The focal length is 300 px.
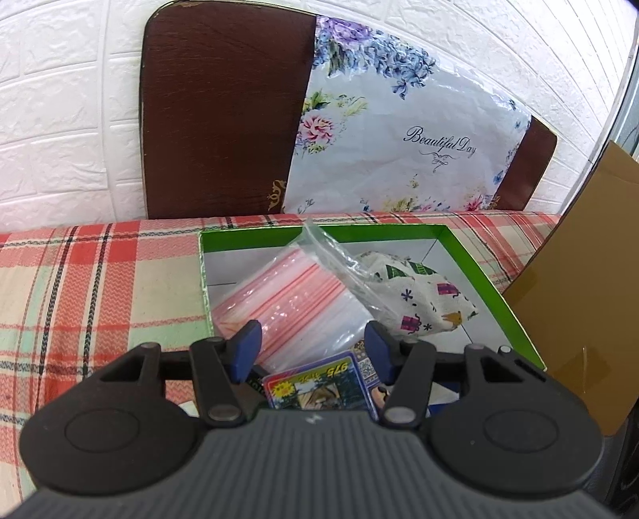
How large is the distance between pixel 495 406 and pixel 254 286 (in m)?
0.192

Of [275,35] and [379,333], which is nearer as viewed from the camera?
[379,333]

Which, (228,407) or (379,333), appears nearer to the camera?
(228,407)

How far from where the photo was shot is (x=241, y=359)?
0.104 meters

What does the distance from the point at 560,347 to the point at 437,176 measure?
322 mm

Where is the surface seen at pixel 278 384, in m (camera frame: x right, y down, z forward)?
(-0.020, 0.075, 0.166)

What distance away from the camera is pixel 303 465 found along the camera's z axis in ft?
0.149

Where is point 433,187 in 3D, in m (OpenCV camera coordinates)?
(0.204, -0.120, 0.461)

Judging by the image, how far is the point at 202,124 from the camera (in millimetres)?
270

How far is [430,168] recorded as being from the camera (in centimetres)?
42.8

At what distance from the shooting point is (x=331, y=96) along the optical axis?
0.289 meters

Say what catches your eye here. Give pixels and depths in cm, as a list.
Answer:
- brown headboard (223, 108): 26.5 cm
- pink-striped plastic bag (295, 299): 21.5 cm
- patterned cloth pouch (423, 299): 24.5 cm
- floral cushion (403, 135): 36.3 cm
- green box (477, 278): 29.3 cm

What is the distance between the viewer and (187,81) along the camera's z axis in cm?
23.2

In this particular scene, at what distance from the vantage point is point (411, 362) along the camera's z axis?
0.283 ft

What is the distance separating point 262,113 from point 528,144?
1.835 feet

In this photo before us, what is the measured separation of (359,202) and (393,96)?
0.165m

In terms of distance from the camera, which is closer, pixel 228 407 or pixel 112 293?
pixel 228 407

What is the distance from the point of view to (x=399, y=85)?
0.306 meters
